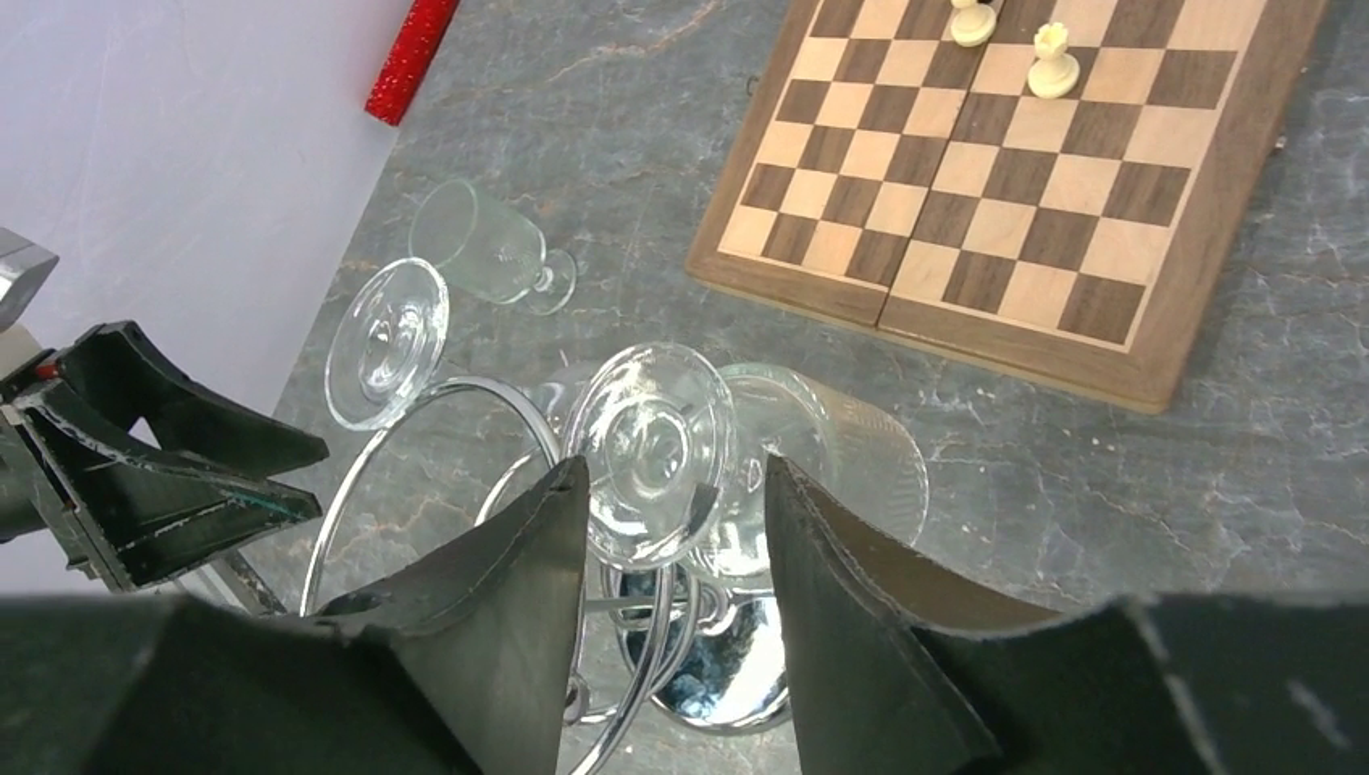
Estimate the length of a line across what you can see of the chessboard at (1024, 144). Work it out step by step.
Physical span ≈ 28.7 cm
Edge pixels: (766, 68), (1243, 210)
Span in pixels = √((1243 - 766)² + (210 - 68)²) = 498 px
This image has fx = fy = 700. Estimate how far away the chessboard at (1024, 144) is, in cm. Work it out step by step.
Depth = focal length · physical span / span in pixels = 700 · 28.7 / 498 = 40.3 cm
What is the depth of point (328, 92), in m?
0.739
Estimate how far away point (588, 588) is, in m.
0.481
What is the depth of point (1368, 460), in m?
0.295
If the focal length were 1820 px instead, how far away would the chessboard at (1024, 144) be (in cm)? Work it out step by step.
Depth = focal length · physical span / span in pixels = 1820 · 28.7 / 498 = 104.9 cm
